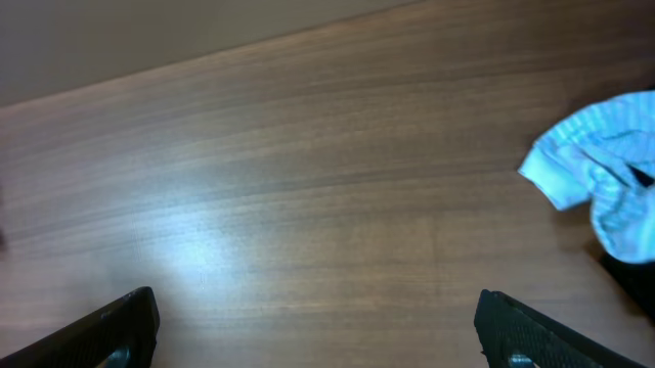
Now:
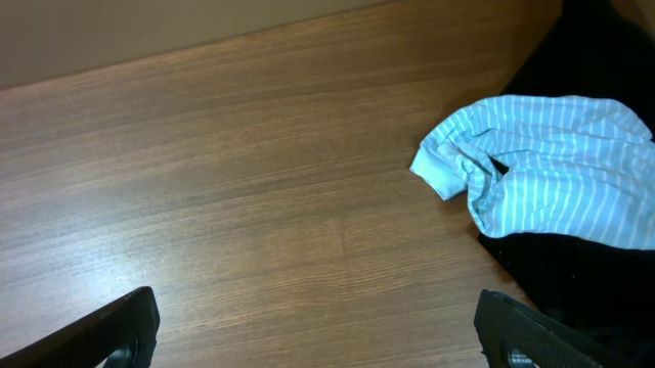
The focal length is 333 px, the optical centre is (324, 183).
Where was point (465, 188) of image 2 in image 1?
[588, 199]
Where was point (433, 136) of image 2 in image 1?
[551, 136]
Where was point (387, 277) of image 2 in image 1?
[481, 288]
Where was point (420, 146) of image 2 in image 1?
[533, 147]
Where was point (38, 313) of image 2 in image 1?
[148, 272]
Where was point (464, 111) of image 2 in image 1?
[596, 109]
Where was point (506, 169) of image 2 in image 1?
[650, 181]
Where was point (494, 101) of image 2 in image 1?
[641, 98]
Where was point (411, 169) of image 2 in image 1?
[521, 171]
